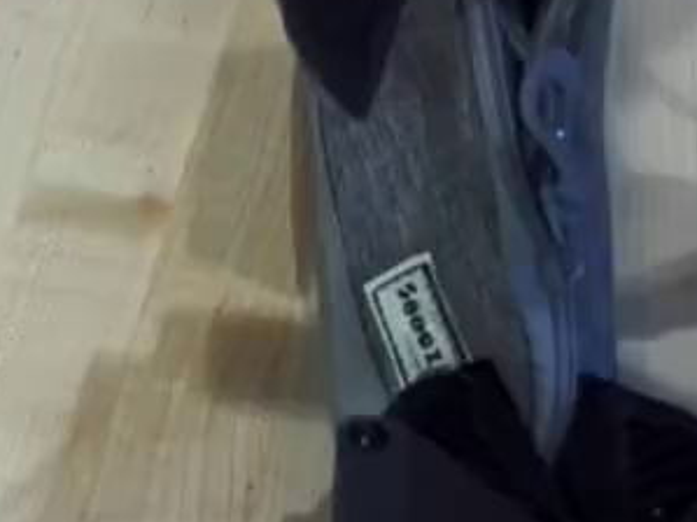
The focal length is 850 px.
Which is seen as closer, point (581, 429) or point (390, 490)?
point (390, 490)

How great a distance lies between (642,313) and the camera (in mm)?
283

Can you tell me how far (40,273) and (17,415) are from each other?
0.046 meters

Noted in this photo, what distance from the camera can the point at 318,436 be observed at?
0.242 metres

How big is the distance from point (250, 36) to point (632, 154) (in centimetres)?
14.8

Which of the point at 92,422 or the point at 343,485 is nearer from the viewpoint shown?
the point at 343,485

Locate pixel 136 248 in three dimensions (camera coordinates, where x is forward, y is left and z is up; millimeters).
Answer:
(266, 67, 4)

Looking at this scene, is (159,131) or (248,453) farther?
(159,131)

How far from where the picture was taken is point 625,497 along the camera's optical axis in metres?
0.150

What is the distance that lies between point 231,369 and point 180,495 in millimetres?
40

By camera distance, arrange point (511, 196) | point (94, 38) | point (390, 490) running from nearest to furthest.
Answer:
point (390, 490) → point (511, 196) → point (94, 38)

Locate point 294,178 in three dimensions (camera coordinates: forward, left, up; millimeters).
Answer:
(290, 18, 28)

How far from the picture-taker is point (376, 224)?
0.232 metres

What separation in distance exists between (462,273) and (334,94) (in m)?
0.048

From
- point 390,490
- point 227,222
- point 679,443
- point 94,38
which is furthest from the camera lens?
point 94,38

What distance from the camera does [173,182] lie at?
282 millimetres

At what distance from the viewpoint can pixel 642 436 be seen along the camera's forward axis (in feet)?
0.544

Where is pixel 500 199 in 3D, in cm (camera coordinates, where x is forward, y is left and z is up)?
(18.6, -3.3, 1.3)

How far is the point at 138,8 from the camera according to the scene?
321 millimetres

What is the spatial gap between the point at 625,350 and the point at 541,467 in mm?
131

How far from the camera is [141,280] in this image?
0.260 metres

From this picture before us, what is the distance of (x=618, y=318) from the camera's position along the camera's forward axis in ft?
0.920

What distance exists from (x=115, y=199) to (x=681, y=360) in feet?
0.624
